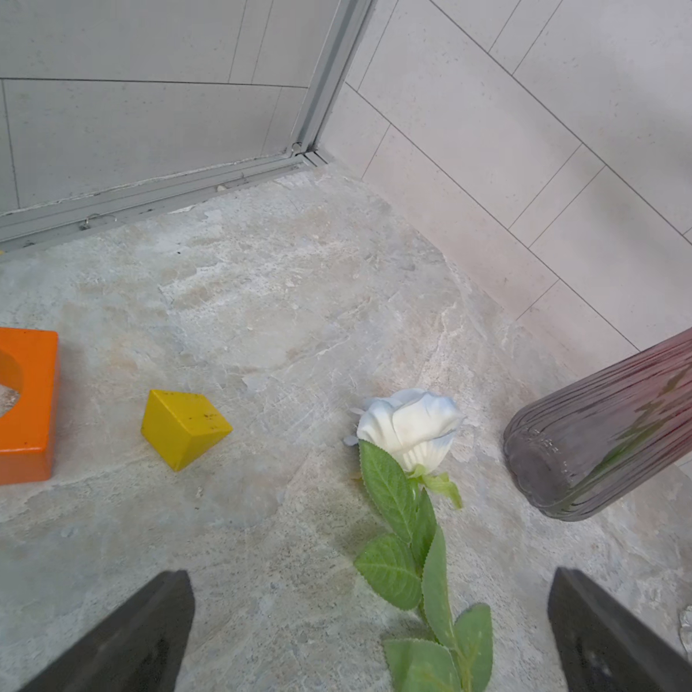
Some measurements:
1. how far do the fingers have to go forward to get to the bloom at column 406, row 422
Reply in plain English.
The approach-axis offset between the TCP and the bloom at column 406, row 422 is 135 millimetres.
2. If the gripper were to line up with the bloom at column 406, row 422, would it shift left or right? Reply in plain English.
Measured against the claw, the bloom at column 406, row 422 lies right.
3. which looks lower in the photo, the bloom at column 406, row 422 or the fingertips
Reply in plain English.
In the photo, the fingertips appear lower than the bloom at column 406, row 422.
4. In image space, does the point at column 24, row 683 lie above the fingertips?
No.
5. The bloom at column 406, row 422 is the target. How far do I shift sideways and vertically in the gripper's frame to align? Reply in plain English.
The sideways and vertical offset from the gripper's axis to the bloom at column 406, row 422 is 20 millimetres to the right and 52 millimetres down.
